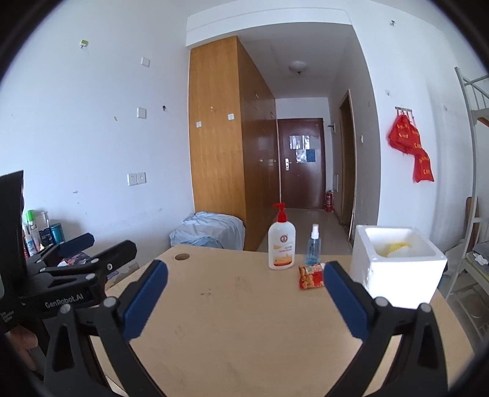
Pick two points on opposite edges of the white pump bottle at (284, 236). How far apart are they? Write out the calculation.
Physical size ≈ 7.9 cm
Edges: (267, 236), (295, 236)
Apparent size = 295 - 267 = 28 px
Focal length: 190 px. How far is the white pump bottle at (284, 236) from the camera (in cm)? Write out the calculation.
Distance from the camera = focal length × physical size / apparent size = 190 × 7.9 / 28 = 53.6 cm
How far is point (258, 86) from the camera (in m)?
2.250
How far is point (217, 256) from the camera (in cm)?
64.2
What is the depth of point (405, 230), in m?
0.322
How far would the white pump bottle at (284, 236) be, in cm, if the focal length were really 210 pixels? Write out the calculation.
Distance from the camera = focal length × physical size / apparent size = 210 × 7.9 / 28 = 59.2 cm
